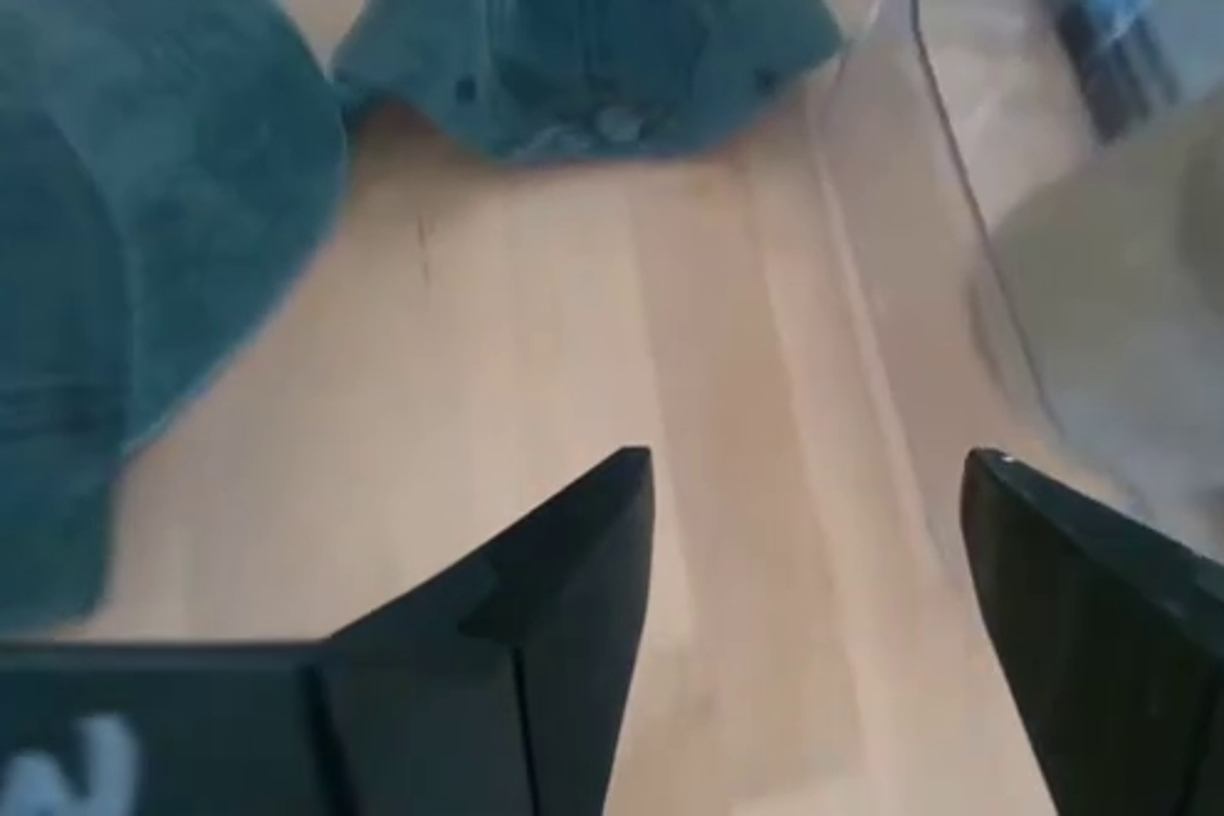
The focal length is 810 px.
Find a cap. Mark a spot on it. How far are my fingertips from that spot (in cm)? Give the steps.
Where the fingertips would meet: at (801, 506), depth ≈ 10.9 cm
Cap: at (582, 40), depth ≈ 30.4 cm
Forward = object depth - fingertip depth = 30.4 - 10.9 = 19.5 cm
Right of the fingertips ≈ -6.4 cm
Down from the fingertips ≈ -14.3 cm
Total distance = sqrt(forward^2 + right^2 + down^2) = sqrt(19.5^2 + (-6.4)^2 + (-14.3)^2) = 25.0 cm
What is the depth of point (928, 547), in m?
0.285
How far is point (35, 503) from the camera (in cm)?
19.7
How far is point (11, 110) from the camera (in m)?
0.209
